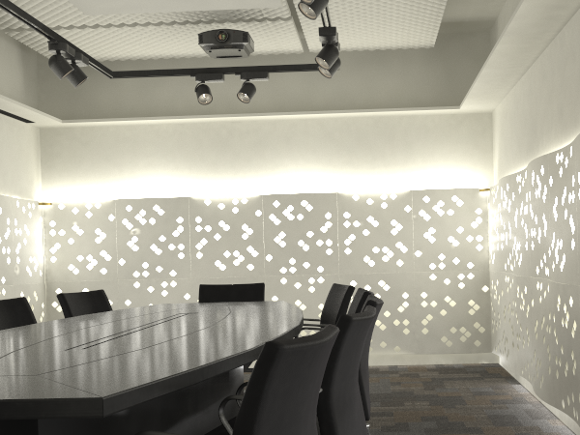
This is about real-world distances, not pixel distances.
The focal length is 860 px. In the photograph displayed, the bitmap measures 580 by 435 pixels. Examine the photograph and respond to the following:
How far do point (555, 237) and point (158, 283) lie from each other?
3.69 meters

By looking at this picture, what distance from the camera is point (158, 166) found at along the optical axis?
7130 millimetres

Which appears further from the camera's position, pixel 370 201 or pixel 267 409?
pixel 370 201

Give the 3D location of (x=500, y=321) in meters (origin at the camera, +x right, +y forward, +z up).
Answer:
(1.66, 6.64, -0.82)

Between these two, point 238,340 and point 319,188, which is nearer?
point 238,340

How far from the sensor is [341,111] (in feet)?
22.2

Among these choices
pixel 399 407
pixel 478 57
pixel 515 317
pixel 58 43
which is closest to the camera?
pixel 58 43

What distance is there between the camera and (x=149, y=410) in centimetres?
253

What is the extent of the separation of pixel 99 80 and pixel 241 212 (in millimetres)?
1616

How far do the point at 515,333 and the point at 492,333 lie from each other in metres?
1.16

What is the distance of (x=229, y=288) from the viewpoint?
5.41 meters

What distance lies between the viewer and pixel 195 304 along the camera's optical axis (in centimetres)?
500

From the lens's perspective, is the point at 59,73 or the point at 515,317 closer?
the point at 59,73

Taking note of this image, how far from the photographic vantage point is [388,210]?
22.3ft

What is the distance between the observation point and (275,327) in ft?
10.6

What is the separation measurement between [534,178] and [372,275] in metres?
2.31

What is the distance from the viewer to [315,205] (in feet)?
22.4

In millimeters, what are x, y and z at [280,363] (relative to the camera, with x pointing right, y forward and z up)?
(-19, 1768, -304)

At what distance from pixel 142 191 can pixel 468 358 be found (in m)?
2.98

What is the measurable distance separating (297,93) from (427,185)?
129 cm

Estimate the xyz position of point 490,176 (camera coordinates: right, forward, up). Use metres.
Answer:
(1.62, 6.86, 0.33)

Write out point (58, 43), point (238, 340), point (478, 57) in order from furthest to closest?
point (478, 57) > point (58, 43) > point (238, 340)

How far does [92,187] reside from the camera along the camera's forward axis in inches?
283
